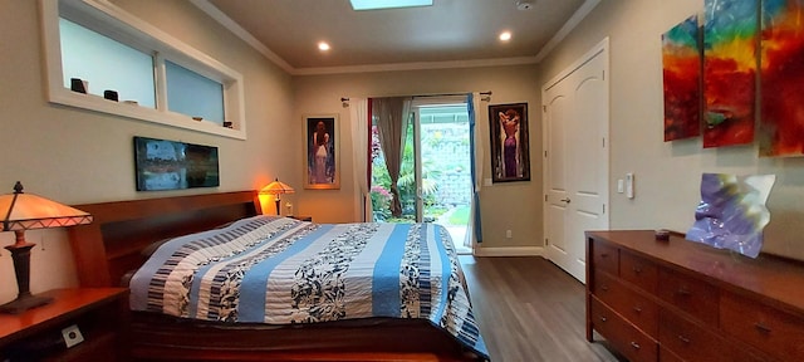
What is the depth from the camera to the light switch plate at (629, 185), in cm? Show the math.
Edge pixels: (630, 172), (630, 199)
True span parallel to the image plane ≈ 20.4 cm
Span in pixels = 199 - 172 = 27 px
Focal length ≈ 360 px
Depth = focal length × true span / span in pixels = 360 × 20.4 / 27 = 272.0 cm
